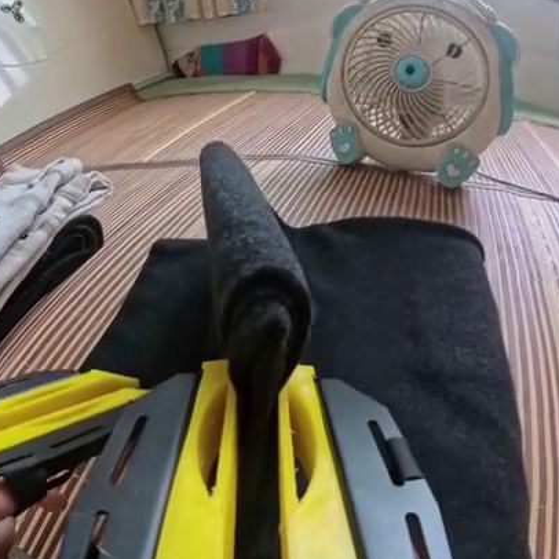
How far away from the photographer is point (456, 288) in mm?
323

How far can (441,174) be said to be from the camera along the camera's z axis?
558 mm

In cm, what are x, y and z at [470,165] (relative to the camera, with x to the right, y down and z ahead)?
(27.8, -18.0, 53.8)

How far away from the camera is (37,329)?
14.74 inches

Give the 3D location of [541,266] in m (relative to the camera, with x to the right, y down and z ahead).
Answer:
(0.310, -0.031, 0.407)

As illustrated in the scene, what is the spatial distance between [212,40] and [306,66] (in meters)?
0.431

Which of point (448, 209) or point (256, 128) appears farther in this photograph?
point (256, 128)

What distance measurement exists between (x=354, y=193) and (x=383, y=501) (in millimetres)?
531

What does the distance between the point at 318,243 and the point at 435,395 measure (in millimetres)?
197

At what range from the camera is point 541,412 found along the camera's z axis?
0.254 meters

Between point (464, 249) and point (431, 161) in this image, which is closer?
point (464, 249)

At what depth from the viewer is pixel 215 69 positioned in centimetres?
161.3

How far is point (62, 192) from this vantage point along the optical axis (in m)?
0.430

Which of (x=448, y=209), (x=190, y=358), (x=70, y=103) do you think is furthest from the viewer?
(x=70, y=103)

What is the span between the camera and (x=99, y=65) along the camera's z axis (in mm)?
1298

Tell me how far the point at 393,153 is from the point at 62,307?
51.6 centimetres

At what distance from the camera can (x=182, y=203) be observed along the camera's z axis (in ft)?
1.894

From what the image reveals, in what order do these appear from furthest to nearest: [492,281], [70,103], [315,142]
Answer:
[70,103] → [315,142] → [492,281]

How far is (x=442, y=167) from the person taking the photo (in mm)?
552

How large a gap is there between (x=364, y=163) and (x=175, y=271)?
421mm

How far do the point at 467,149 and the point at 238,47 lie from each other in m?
1.350

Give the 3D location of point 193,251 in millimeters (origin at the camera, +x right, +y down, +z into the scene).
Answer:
(-89, -32, 405)

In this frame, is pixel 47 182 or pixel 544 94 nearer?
pixel 47 182
